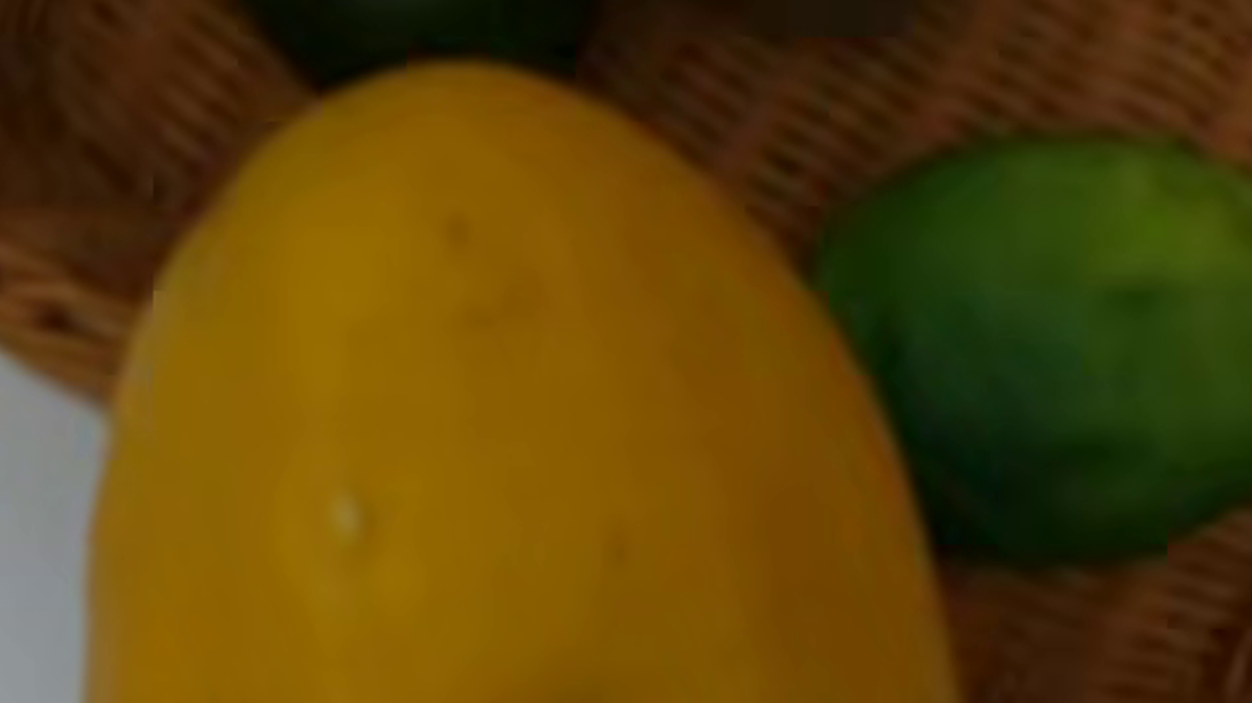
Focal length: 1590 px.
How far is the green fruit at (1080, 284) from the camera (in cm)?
23.6
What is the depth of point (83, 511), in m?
0.28
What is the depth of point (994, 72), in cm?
28.5
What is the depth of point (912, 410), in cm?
23.5
